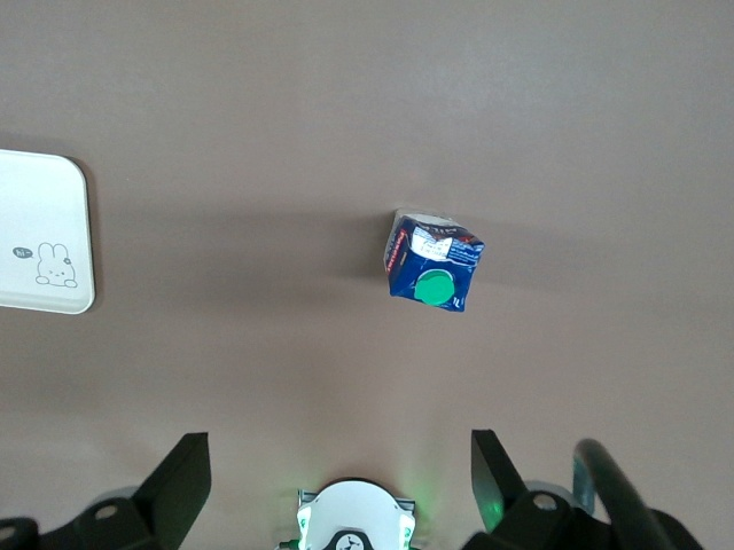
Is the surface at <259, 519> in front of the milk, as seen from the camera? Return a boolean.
False
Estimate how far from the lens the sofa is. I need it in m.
This photo doesn't show any sofa.
